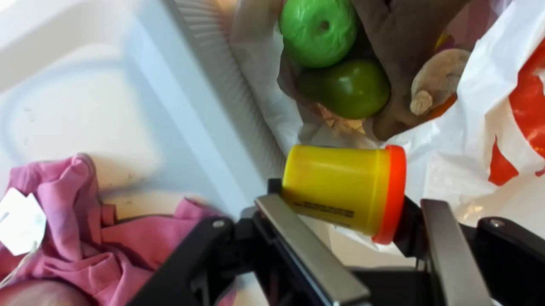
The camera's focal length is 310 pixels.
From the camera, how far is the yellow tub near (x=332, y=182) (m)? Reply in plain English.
The distance between the lens and the yellow tub near (x=332, y=182) is 0.135 m.
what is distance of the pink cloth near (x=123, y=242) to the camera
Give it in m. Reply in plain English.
The picture puts the pink cloth near (x=123, y=242) at a depth of 0.244 m.
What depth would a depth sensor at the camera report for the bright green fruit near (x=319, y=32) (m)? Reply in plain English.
The distance from the camera to the bright green fruit near (x=319, y=32) comes out to 0.291 m.
